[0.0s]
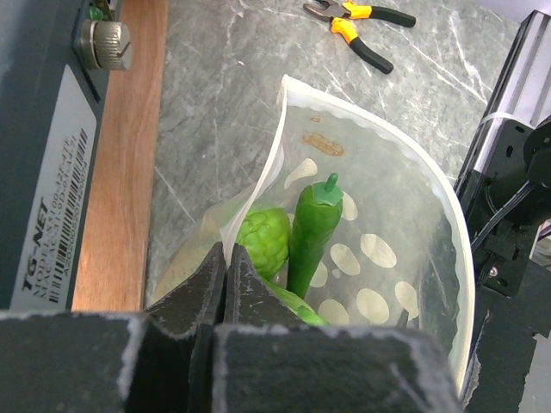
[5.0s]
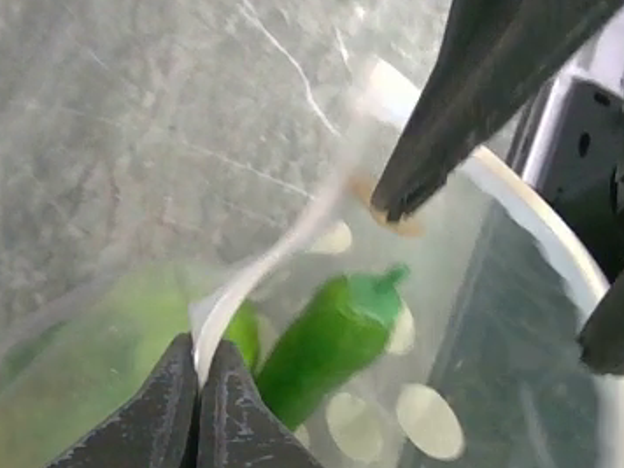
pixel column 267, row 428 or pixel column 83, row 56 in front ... pixel column 267, row 428
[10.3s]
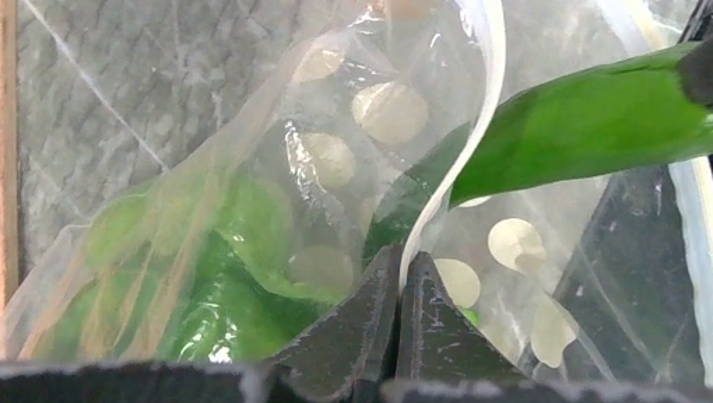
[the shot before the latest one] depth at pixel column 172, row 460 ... 3.3 in
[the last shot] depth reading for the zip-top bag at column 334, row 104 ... 11.1 in
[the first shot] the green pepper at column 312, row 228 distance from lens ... 10.1 in
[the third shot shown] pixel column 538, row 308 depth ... 11.8 in
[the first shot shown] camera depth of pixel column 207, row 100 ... 16.3 in
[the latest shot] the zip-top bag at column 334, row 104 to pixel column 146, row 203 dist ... 3.7 in
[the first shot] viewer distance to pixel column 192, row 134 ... 15.7 in
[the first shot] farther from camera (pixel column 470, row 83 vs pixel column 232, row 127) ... pixel column 470, row 83
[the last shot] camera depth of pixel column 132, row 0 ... 11.2 in
